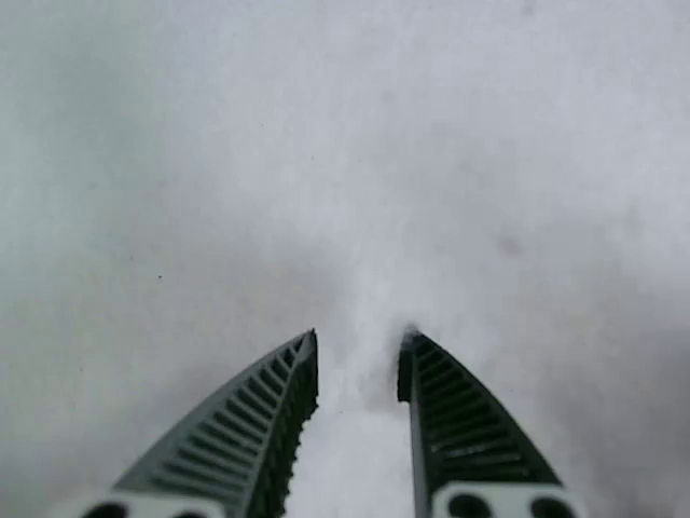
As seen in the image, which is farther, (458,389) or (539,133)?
(539,133)

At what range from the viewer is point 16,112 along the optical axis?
0.181m

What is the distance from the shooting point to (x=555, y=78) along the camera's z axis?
0.178m

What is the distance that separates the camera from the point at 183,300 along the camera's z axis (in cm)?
16.6

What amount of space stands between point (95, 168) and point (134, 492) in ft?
0.442

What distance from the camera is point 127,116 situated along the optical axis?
0.180 m

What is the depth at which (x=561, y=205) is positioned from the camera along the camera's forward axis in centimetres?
16.9

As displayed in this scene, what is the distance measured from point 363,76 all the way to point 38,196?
0.410 feet

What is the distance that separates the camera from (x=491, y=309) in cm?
16.3

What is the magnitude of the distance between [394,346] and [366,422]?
26 millimetres

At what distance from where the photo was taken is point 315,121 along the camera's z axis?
177mm

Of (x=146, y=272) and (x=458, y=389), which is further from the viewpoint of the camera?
(x=146, y=272)

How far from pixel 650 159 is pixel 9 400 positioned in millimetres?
234

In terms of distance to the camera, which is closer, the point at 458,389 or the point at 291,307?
the point at 458,389

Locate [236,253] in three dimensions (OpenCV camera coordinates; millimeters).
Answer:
(-38, -3, 169)

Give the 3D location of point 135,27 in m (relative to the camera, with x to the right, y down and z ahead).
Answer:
(-0.080, -0.089, 0.186)

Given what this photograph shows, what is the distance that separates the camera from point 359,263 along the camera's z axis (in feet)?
0.549

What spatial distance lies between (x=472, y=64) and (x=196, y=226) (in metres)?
0.116

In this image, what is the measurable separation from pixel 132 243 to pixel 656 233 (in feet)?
0.592

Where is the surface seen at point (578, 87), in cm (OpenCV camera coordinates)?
(8.5, -6.3, 17.7)

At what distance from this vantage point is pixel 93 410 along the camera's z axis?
0.525 ft
